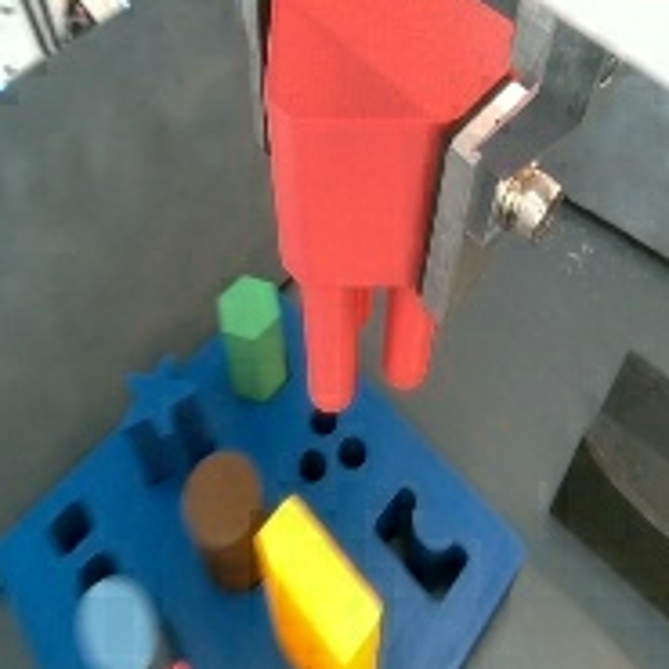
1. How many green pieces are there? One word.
One
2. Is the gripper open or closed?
The gripper is closed on the object it is holding.
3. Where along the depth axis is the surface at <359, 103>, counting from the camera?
11.6 cm
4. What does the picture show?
A gripper holds a red piece with peg-like legs above a blue board with holes and several colorful pieces in it.
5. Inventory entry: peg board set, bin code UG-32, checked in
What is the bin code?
The bin code is UG-32.
